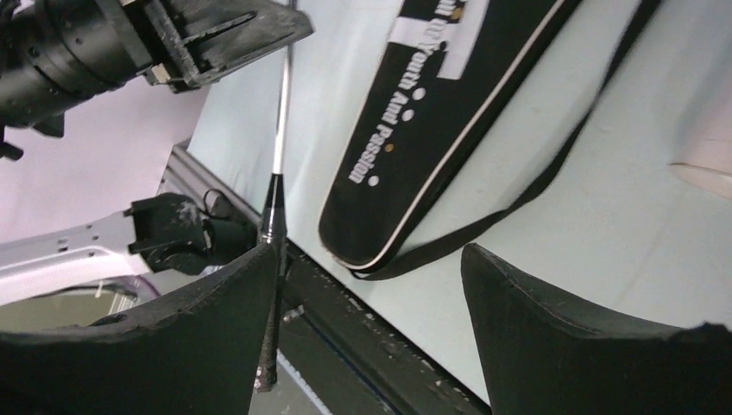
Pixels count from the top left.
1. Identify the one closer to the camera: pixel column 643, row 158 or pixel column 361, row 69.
pixel column 643, row 158
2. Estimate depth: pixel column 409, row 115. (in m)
0.39 metres
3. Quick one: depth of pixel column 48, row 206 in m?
0.62 metres
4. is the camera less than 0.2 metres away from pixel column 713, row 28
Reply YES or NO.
NO
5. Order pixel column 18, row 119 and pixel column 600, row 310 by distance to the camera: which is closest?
pixel column 600, row 310
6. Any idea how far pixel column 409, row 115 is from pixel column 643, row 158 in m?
0.21 metres
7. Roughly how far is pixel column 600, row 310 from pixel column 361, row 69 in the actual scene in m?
0.42 metres
